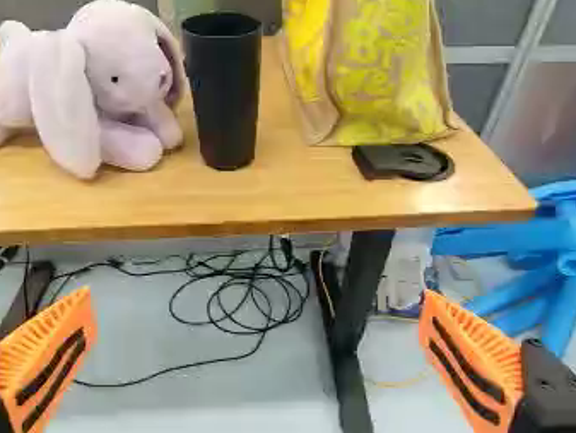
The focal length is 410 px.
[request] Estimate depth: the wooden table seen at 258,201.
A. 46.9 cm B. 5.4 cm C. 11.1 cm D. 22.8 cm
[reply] A
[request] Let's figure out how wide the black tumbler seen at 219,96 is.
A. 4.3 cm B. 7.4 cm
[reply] B
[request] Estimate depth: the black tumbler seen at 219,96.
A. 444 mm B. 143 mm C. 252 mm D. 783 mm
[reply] A
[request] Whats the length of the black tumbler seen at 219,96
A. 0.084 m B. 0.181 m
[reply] B
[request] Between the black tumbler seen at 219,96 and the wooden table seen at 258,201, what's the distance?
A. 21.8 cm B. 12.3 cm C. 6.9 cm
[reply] B
